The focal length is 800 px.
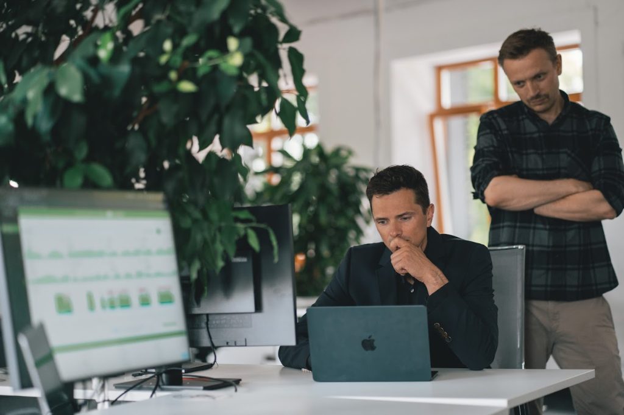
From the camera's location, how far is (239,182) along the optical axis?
1785 millimetres

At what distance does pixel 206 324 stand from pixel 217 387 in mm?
217

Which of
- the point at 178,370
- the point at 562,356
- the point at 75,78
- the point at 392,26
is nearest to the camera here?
the point at 75,78

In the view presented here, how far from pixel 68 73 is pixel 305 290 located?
4.49 m

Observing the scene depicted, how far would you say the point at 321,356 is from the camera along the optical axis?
204 centimetres

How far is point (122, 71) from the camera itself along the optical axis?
1479mm

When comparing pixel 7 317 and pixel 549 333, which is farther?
pixel 549 333

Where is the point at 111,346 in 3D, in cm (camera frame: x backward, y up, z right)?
(-154, -27, -39)

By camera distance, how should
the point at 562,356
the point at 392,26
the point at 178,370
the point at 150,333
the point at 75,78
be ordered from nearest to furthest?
the point at 75,78 < the point at 150,333 < the point at 178,370 < the point at 562,356 < the point at 392,26

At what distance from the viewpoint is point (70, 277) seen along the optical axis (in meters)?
1.49

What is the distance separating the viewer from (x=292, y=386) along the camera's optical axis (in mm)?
2020

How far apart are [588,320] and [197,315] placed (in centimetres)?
141

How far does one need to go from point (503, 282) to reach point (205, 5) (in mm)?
1478

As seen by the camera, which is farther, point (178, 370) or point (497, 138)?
point (497, 138)

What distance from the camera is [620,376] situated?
2.76 metres

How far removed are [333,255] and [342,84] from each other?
1465 mm

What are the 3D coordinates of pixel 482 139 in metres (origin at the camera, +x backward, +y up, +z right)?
(-2.94, 0.25, 0.63)

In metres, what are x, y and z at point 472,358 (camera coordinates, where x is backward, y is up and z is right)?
(-2.21, -0.42, 0.44)

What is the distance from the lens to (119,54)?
1.54 metres

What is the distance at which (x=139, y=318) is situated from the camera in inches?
63.0

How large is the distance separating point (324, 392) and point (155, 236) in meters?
0.58

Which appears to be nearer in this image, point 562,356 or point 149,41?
point 149,41

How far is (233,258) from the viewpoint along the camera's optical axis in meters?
2.10
